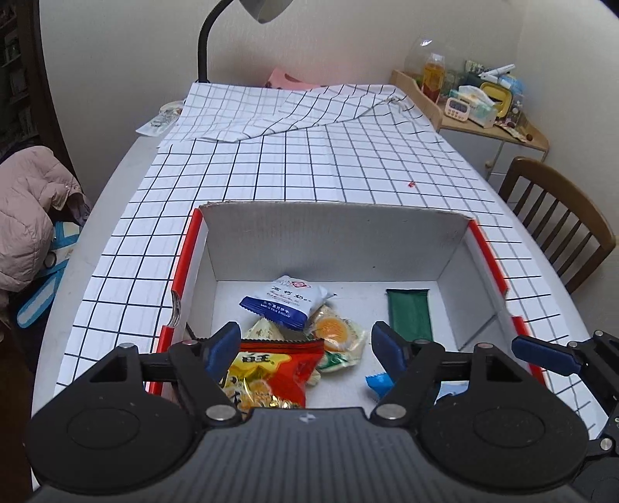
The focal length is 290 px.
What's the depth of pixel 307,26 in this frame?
Estimated at 0.695 meters.
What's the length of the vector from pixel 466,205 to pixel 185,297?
Somewhere around 0.478 meters.
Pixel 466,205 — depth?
Depth: 0.462 meters.
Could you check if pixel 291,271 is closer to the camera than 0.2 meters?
No.
